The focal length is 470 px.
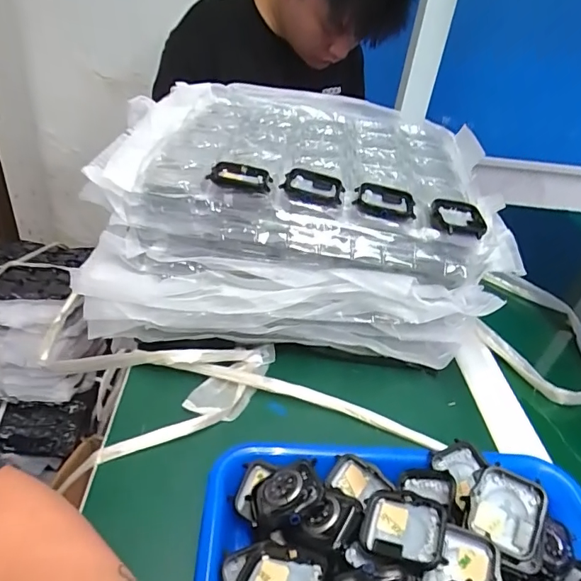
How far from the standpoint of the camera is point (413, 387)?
41.9 cm

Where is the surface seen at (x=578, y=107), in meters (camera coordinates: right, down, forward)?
(0.700, -0.445, 1.130)

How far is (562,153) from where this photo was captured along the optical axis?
1232 millimetres

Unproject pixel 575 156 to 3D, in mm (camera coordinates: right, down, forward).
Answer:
(761, -358, 1241)

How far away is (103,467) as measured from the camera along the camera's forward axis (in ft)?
1.068

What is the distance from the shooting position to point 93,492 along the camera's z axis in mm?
326

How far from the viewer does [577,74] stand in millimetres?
1057

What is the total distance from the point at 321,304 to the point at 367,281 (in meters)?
0.043

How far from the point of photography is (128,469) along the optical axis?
33.2cm

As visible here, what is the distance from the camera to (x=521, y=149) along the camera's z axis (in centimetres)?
121.0

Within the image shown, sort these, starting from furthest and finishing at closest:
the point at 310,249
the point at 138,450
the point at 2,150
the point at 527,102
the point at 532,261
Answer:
the point at 2,150 → the point at 527,102 → the point at 532,261 → the point at 310,249 → the point at 138,450

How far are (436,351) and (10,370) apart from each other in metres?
0.839

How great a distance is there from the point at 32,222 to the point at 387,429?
4.231 feet

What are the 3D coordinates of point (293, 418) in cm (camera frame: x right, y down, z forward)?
(0.3, 10.4, 38.0)

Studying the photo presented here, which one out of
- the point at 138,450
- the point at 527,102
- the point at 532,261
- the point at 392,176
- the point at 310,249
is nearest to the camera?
the point at 138,450

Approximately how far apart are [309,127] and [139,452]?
36.4cm

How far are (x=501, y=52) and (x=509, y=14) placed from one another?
0.084 m

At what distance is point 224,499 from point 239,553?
1.38 inches

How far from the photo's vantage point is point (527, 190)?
133.6 centimetres

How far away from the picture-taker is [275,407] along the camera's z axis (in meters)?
0.383

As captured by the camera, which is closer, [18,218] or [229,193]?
[229,193]

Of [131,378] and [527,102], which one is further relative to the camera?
[527,102]
